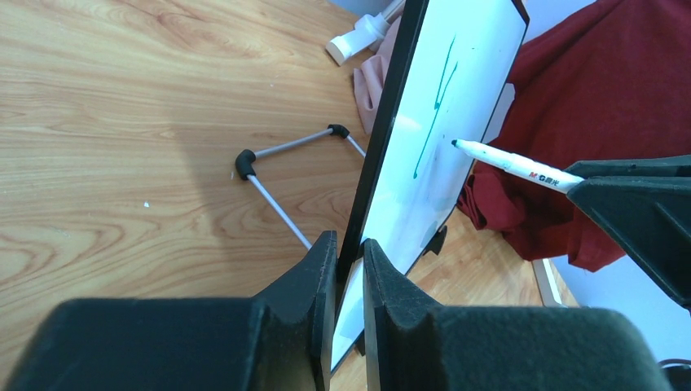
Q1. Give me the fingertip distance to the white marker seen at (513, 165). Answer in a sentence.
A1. The white marker seen at (513, 165) is located 0.093 m from the end effector's fingertips.

